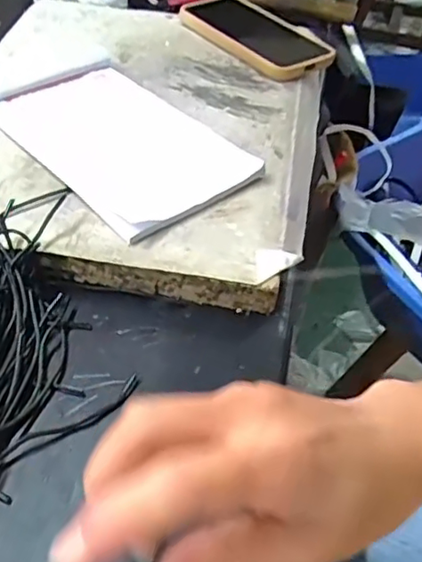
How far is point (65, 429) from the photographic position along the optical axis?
1.058 feet

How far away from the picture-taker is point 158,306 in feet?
1.298

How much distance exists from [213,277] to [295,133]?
0.192 metres

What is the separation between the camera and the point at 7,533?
28.3 centimetres

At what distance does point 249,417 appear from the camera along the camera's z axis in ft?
0.650

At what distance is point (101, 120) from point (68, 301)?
0.774ft

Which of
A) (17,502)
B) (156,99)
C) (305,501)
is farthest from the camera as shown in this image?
(156,99)

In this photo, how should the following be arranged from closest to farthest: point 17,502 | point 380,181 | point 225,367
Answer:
1. point 17,502
2. point 225,367
3. point 380,181

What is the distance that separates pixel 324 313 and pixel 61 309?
1.067 meters

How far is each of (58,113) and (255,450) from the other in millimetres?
445

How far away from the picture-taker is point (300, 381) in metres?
1.227

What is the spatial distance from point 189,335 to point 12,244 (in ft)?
0.425

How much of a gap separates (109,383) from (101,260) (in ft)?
0.277

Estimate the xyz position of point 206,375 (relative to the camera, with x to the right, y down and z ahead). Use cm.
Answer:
(-0.3, 5.7, 35.8)

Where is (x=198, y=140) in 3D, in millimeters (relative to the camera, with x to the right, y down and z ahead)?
(-12, -116, 505)

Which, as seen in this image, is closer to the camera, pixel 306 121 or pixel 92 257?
pixel 92 257

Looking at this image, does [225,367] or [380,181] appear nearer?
[225,367]

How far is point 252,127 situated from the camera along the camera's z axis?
1.706 ft

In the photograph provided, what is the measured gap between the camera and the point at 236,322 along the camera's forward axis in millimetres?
399

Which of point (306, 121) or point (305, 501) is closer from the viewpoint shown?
point (305, 501)

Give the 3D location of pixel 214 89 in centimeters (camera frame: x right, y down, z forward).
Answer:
(0.2, -17.4, 55.8)

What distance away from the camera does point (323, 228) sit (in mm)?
641

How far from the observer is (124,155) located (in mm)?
557
